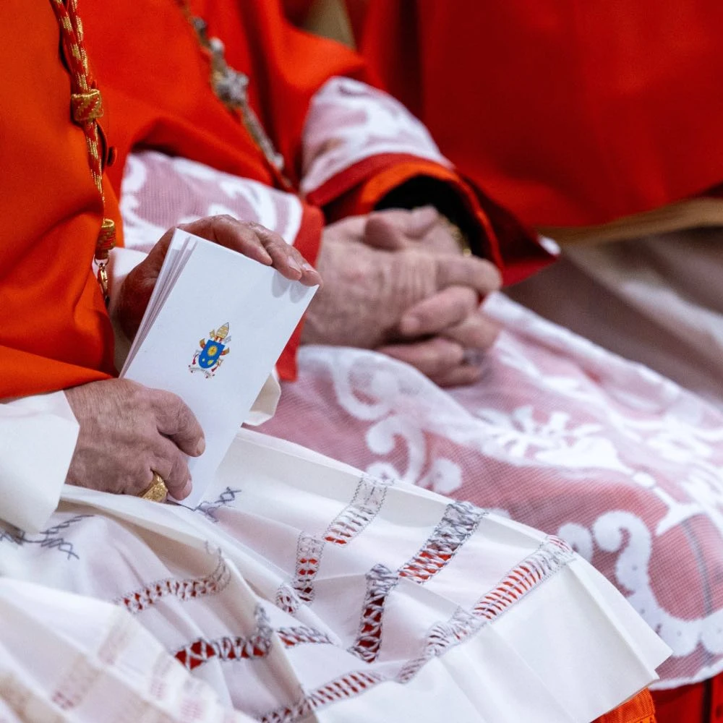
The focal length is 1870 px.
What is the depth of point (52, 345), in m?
1.372
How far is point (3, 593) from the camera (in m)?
1.225
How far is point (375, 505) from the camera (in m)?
1.457
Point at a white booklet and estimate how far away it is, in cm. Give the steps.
Location: (213, 339)
Edge pixels: (190, 503), (227, 249)
Span in the image = √((227 - 190)² + (503 - 249)²) = 257 px
Physical span ≈ 19.0 cm
Depth = focal length × physical span / span in the image = 1870 × 19.0 / 257 = 138.2 cm
